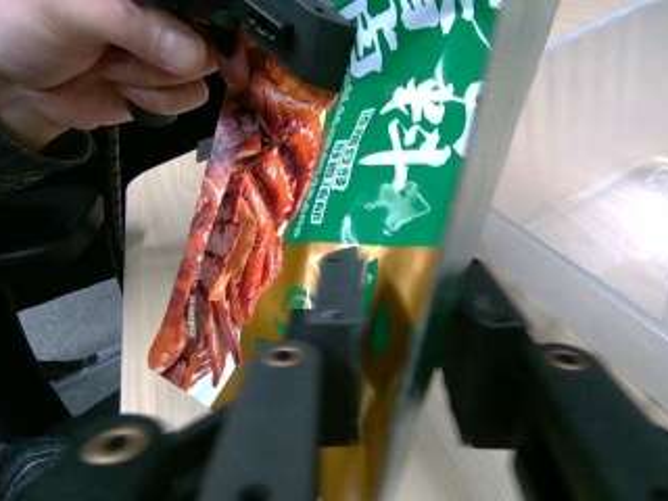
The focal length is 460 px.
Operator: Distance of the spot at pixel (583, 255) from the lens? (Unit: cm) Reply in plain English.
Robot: I'd say 22.3 cm.
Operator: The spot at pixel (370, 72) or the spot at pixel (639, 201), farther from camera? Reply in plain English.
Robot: It would be the spot at pixel (639, 201).
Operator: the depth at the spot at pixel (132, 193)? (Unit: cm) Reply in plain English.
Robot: Close to 43.7 cm.
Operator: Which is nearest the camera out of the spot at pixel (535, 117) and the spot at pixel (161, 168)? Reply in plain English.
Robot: the spot at pixel (535, 117)
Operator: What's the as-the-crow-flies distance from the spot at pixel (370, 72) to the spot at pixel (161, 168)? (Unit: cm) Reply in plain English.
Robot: Estimated: 37.9 cm.
